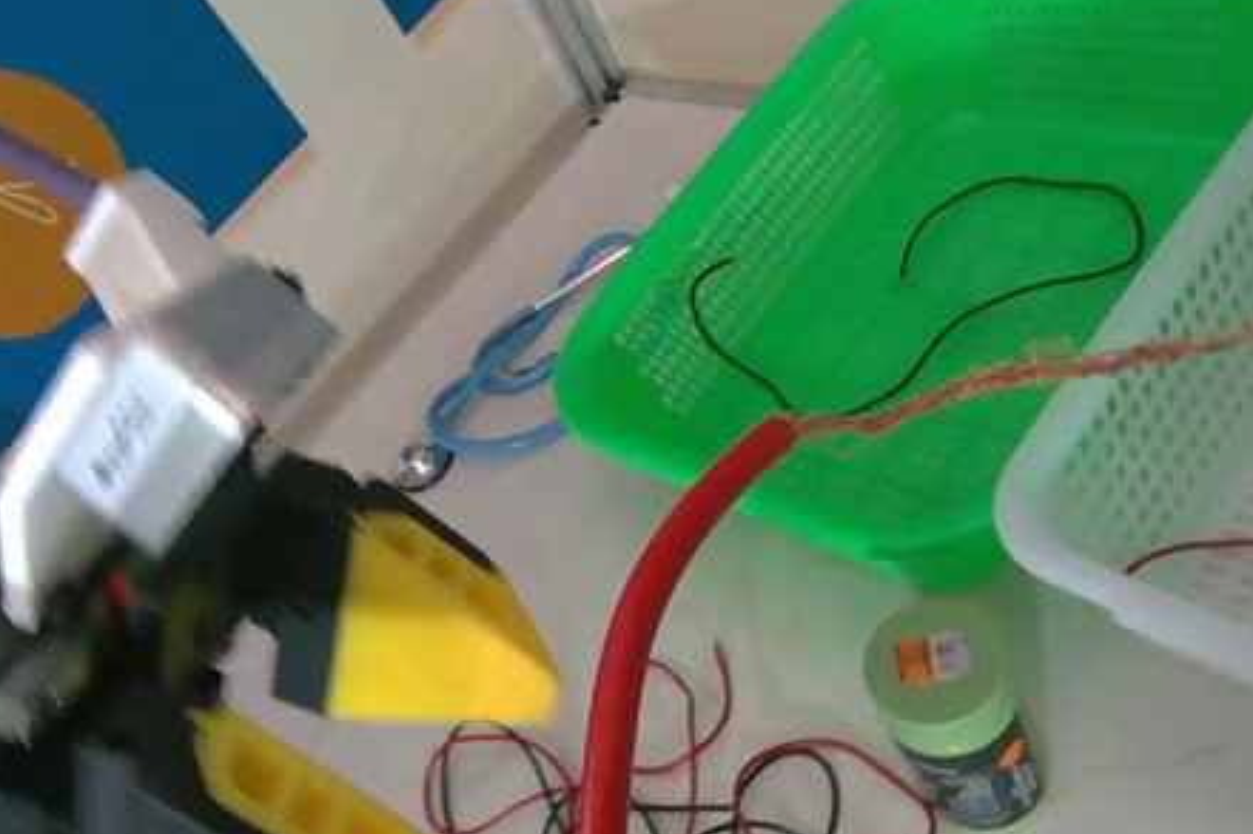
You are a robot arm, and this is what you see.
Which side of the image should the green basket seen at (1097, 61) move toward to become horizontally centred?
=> Left
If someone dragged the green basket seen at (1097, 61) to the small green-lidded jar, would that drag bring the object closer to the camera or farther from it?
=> Closer
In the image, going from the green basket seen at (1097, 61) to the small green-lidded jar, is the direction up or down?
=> Down
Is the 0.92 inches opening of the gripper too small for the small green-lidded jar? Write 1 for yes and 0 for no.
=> 1
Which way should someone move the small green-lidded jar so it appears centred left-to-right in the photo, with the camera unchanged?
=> Left
